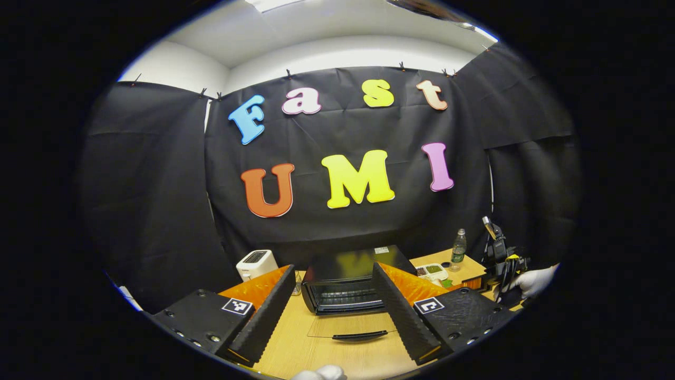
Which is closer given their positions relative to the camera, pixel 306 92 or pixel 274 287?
pixel 274 287

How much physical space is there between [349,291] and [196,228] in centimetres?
82.3

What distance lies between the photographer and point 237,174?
82.1 cm

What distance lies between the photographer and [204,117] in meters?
0.728

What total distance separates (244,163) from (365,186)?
66.2cm

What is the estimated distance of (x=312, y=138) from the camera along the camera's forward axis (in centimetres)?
79.8

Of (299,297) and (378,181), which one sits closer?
(299,297)

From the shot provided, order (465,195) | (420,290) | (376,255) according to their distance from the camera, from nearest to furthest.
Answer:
(420,290), (376,255), (465,195)

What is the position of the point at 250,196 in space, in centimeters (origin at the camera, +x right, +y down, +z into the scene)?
(-44.6, 1.1, 80.3)

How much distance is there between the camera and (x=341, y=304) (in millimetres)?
428

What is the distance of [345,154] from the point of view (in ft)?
2.605

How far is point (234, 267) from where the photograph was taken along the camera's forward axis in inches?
31.83

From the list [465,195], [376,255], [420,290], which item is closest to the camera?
[420,290]

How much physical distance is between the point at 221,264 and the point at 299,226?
0.571m

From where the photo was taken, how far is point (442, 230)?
0.750 metres

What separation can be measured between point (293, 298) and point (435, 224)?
0.770 meters

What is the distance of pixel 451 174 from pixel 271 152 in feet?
3.153

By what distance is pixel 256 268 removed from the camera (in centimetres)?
53.2

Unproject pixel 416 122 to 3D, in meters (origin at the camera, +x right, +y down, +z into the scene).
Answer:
(0.432, -0.430, 0.742)

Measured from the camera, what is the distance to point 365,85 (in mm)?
770

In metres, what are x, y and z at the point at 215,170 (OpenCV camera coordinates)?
(-0.692, -0.154, 0.788)

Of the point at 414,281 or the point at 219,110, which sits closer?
the point at 414,281

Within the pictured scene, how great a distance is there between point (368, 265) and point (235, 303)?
1.473 feet
